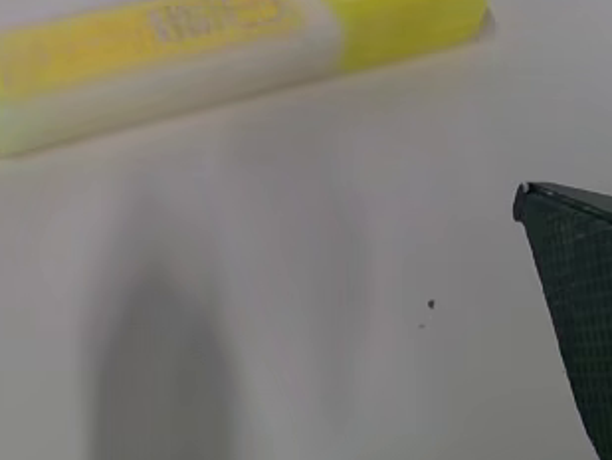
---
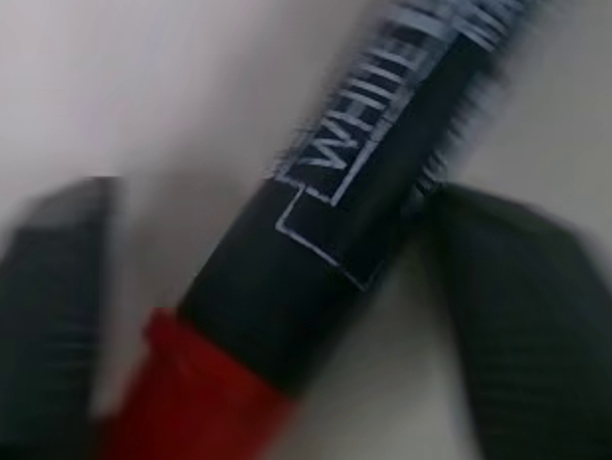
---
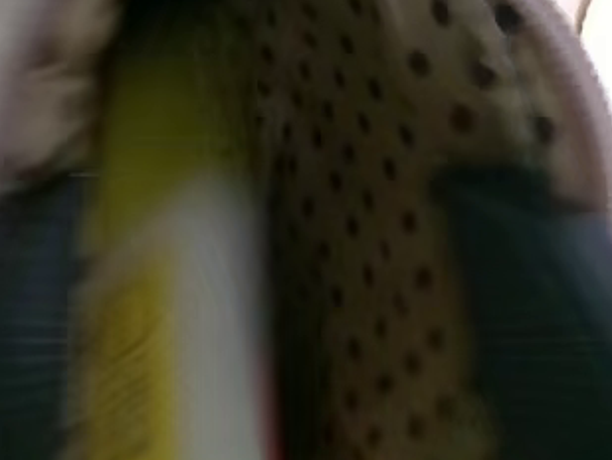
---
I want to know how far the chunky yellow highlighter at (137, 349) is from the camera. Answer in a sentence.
The chunky yellow highlighter at (137, 349) sits 102 mm from the camera.

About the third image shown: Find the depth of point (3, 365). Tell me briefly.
The camera is separated from point (3, 365) by 66 mm.

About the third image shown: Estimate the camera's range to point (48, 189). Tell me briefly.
In camera coordinates, point (48, 189) has a depth of 85 mm.

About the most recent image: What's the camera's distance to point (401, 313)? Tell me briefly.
The distance from the camera to point (401, 313) is 113 mm.

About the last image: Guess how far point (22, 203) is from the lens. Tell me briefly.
Looking through the camera, point (22, 203) is about 82 mm away.

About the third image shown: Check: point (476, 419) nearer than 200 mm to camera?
yes

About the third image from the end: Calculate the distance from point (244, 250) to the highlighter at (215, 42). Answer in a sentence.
As the crow flies, point (244, 250) to the highlighter at (215, 42) is 42 mm.

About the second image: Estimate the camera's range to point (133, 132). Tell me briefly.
Along the camera's viewing axis, point (133, 132) is 98 mm out.

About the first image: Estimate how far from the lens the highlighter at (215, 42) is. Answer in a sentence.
The camera is separated from the highlighter at (215, 42) by 149 mm.

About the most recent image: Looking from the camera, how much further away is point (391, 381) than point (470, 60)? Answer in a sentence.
How much farther point (391, 381) is than point (470, 60) from the camera: 22 mm.

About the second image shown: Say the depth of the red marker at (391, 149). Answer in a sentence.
The scene depth at the red marker at (391, 149) is 90 mm.

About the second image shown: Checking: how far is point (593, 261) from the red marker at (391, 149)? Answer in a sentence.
Measured in 3D, the distance from point (593, 261) to the red marker at (391, 149) is 23 mm.

